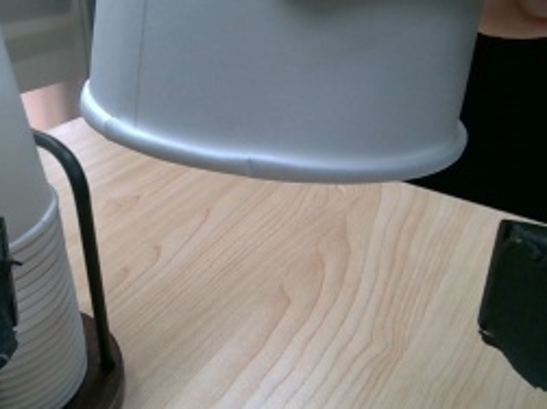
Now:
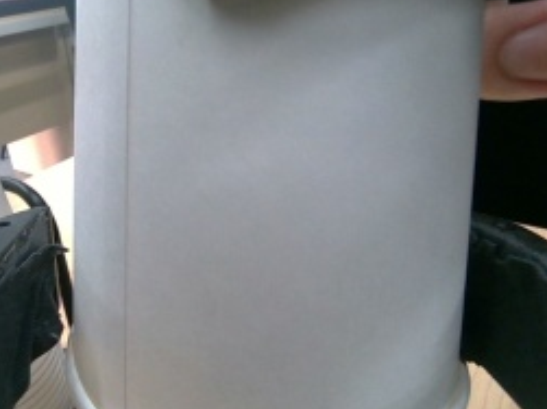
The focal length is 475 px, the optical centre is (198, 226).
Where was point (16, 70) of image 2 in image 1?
[28, 20]
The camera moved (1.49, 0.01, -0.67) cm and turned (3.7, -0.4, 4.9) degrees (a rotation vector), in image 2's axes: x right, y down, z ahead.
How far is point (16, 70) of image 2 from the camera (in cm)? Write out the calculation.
Match in image 1: (28, 20)
Lens distortion: small
Corrected for the turn = (28, 20) rotated by (-3.7, 0.4, -4.9) degrees = (21, 70)
Parallax in x = 21 - 16 = 5 px, too small to triangulate
Depth ≈ 160.0 cm
